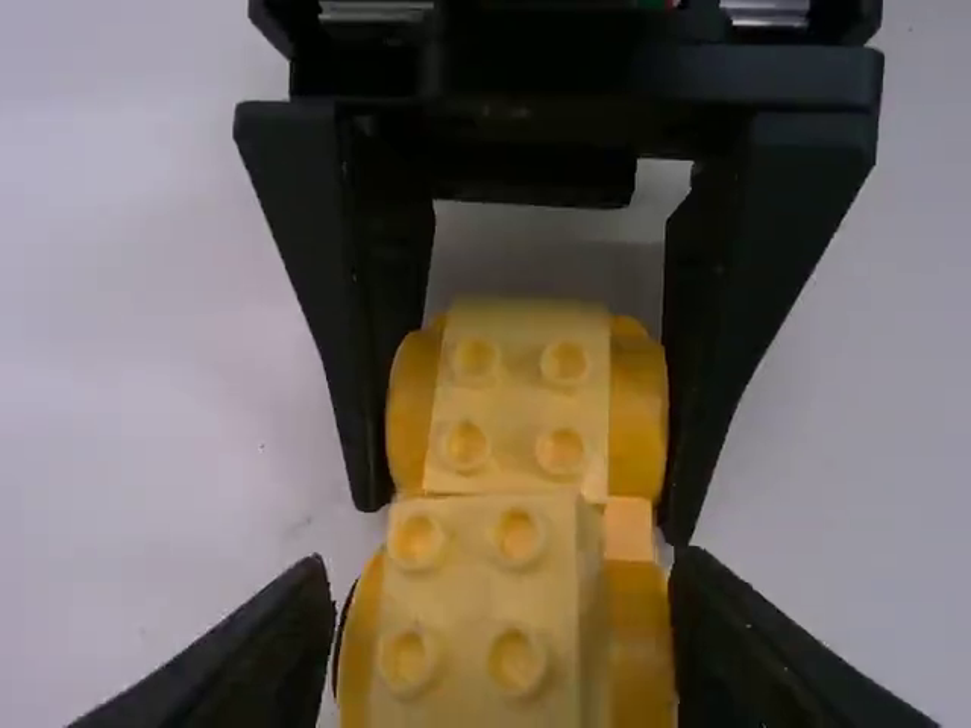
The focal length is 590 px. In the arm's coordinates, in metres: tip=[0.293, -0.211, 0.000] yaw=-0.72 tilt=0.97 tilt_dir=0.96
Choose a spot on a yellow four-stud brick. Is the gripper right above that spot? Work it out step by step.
Yellow four-stud brick: pixel (483, 577)
Going straight down, the gripper lands at: (501, 584)
Error right in the picture: about -0.001 m
Error up in the picture: about -0.001 m
Picture right, in the arm's axes = (cos(yaw), sin(yaw)) = (cos(-0.72), sin(-0.72)) = (0.752, -0.659)
Picture up, in the arm's axes = (-sin(yaw), cos(yaw)) = (0.659, 0.752)
Move = error right * picture right + error up * picture up = -0.001 * (0.752, -0.659) + (-0.001) * (0.659, 0.752) = (-0.001, 0.000) m
Goal = tip + move = (0.293, -0.211) + (-0.001, 0.000) = (0.292, -0.211) m
Distance to move = sqrt((-0.001)^2 + 0.000^2) = 0.001 m
Lined up (within 0.02 m)? 0.001 < 0.02, so yes
